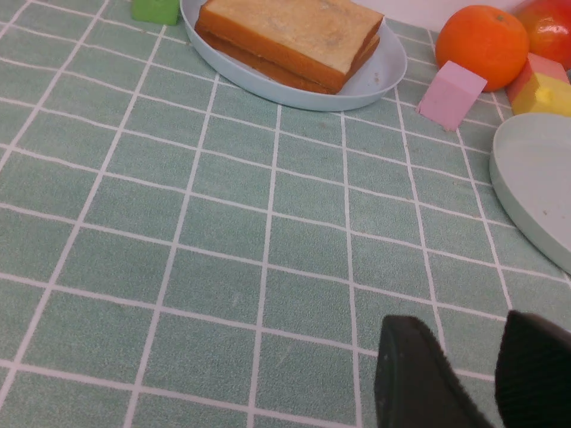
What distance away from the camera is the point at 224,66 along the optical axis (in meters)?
0.38

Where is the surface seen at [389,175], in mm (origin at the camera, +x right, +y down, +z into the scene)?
(74, -28, 388)

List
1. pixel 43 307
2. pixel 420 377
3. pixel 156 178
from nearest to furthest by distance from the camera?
1. pixel 420 377
2. pixel 43 307
3. pixel 156 178

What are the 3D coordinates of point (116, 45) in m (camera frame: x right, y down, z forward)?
(-0.126, -0.126, 0.397)

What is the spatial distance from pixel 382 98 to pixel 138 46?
0.20 metres

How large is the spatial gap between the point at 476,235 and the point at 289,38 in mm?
191

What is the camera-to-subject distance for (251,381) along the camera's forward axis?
0.24m

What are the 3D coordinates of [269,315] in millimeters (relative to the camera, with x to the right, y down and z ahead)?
(-8, 51, 270)

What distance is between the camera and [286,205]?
1.097ft

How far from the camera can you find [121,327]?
0.24 meters

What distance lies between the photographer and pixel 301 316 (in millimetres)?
275

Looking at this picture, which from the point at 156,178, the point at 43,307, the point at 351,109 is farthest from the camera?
the point at 351,109

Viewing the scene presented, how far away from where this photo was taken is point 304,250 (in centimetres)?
31.1

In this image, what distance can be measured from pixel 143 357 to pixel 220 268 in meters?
0.07

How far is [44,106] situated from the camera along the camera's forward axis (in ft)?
1.08

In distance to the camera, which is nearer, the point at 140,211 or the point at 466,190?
the point at 140,211

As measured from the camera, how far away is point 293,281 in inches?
11.46

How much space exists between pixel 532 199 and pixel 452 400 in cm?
33.6

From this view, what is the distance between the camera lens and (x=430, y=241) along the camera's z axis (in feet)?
1.15

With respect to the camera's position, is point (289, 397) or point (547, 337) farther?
point (289, 397)

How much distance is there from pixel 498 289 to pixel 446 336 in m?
0.06

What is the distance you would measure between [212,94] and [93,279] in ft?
0.60
